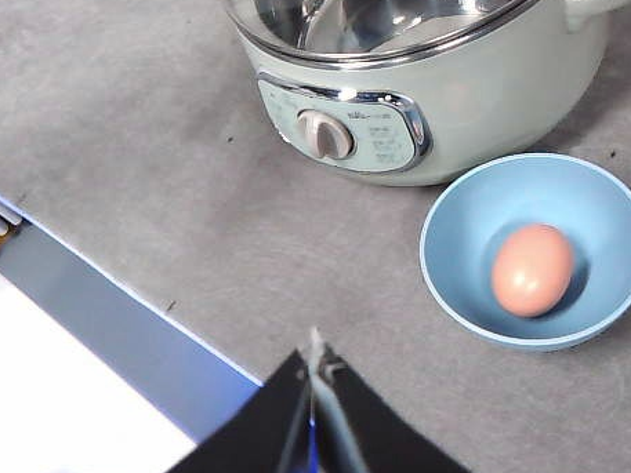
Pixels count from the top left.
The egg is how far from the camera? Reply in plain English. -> About 0.350 meters from the camera.
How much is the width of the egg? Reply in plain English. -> Around 0.042 meters across.
